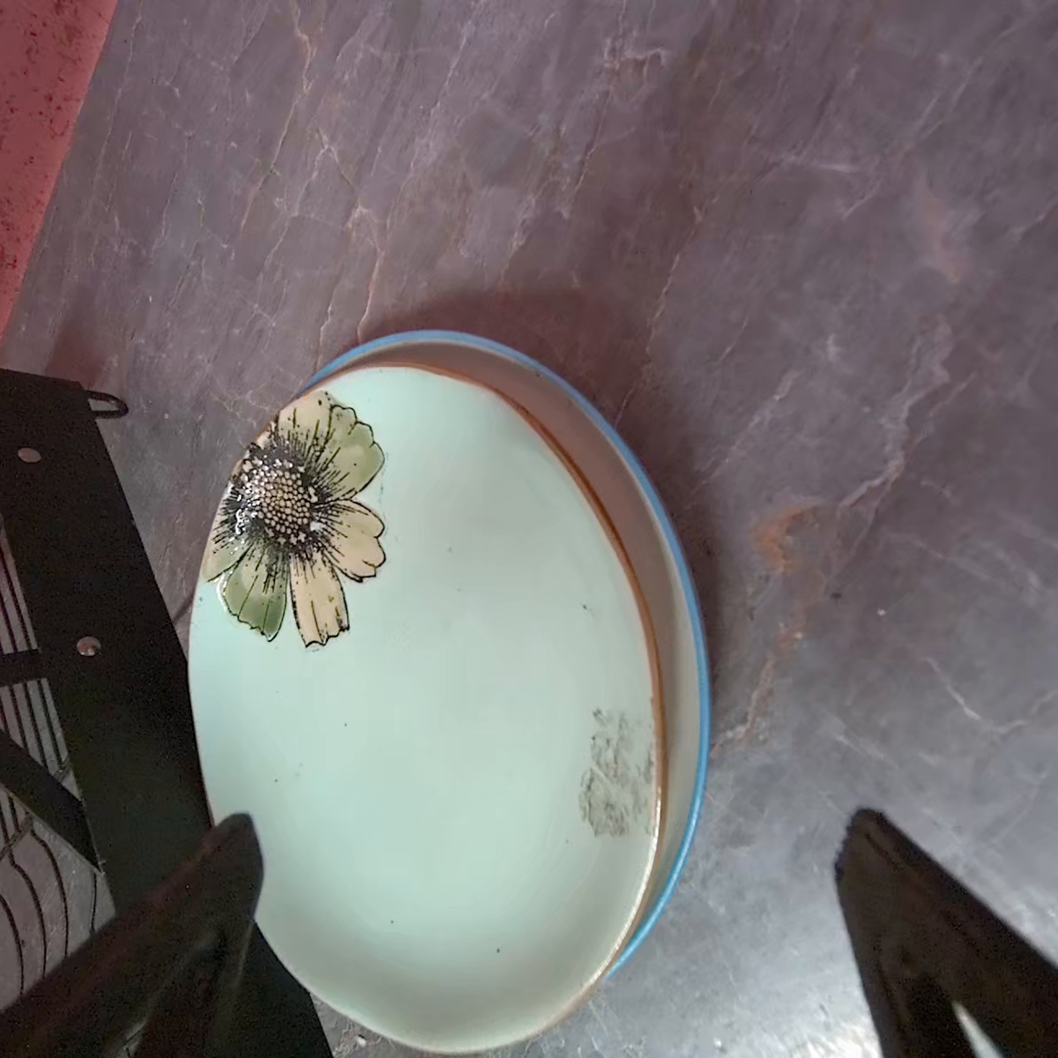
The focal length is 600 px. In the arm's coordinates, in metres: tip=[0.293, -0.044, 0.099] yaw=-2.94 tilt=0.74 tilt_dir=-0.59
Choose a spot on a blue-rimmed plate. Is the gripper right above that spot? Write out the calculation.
Blue-rimmed plate: pixel (689, 642)
Going straight down, the gripper lands at: (663, 747)
Offset right in the picture ≈ 0.005 m
Offset up in the picture ≈ 0.023 m
Picture right, in the arm's axes = (cos(yaw), sin(yaw)) = (cos(-2.94), sin(-2.94)) = (-0.980, -0.200)
Picture up, in the arm's axes = (-sin(yaw), cos(yaw)) = (0.200, -0.980)
Move = offset right * picture right + offset up * picture up = 0.005 * (-0.980, -0.200) + 0.023 * (0.200, -0.980) = (0.000, -0.024) m
Goal = tip + move = (0.293, -0.044) + (0.000, -0.024) = (0.293, -0.068) m
Distance to move = sqrt(0.000^2 + (-0.024)^2) = 0.024 m
Lined up (within 0.02 m)? 0.024 >= 0.02, so no
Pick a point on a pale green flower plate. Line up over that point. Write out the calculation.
Pale green flower plate: pixel (438, 733)
Going straight down, the gripper lands at: (663, 747)
Offset right in the picture ≈ -0.087 m
Offset up in the picture ≈ -0.015 m, ignoring height (the point only appears above the landing spot because of the viewpoint)
Picture right, in the arm's axes = (cos(yaw), sin(yaw)) = (cos(-2.94), sin(-2.94)) = (-0.980, -0.200)
Picture up, in the arm's axes = (-sin(yaw), cos(yaw)) = (0.200, -0.980)
Move = offset right * picture right + offset up * picture up = -0.087 * (-0.980, -0.200) + (-0.015) * (0.200, -0.980) = (0.082, 0.032) m
Goal = tip + move = (0.293, -0.044) + (0.082, 0.032) = (0.375, -0.012) m
Distance to move = sqrt(0.082^2 + 0.032^2) = 0.088 m
Lined up already (within 0.02 m)? 0.088 >= 0.02, so no
